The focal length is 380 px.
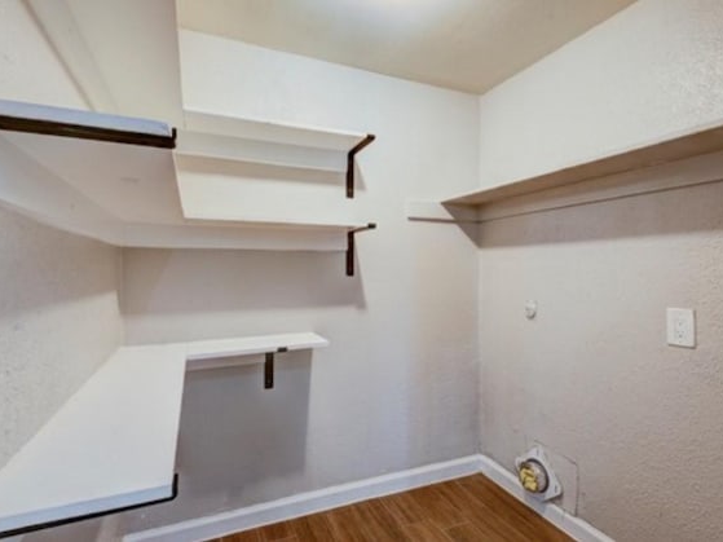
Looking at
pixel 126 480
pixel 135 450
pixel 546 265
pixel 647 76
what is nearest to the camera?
pixel 126 480

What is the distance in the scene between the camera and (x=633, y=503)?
5.16ft

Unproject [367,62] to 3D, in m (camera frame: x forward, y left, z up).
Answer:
(1.98, -0.03, 1.08)

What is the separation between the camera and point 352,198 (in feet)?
6.68

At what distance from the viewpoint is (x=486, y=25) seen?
5.55 ft

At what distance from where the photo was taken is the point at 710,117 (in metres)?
1.35

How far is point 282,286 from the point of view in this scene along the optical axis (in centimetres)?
189

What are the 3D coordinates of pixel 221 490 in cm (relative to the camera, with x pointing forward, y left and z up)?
(178, 66, -104)

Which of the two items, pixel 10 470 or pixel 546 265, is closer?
pixel 10 470

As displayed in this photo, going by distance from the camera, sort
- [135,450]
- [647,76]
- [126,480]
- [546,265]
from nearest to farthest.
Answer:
1. [126,480]
2. [135,450]
3. [647,76]
4. [546,265]

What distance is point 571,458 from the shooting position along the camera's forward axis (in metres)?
1.83

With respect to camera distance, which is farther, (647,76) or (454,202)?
(454,202)

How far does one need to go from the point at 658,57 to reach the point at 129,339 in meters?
2.40

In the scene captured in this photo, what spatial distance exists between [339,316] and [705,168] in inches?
61.8

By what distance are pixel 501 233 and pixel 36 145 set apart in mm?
2111

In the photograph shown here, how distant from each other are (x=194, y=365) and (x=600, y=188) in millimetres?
1953

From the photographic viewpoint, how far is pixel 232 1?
4.93 ft

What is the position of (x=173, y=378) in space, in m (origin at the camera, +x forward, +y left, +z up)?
(1.17, 0.59, -0.33)

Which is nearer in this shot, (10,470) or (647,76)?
(10,470)

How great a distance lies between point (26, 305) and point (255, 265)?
3.68 ft

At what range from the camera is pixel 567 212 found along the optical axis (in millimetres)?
1847

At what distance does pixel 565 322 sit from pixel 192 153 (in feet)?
6.23

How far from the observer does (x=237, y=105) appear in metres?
1.79
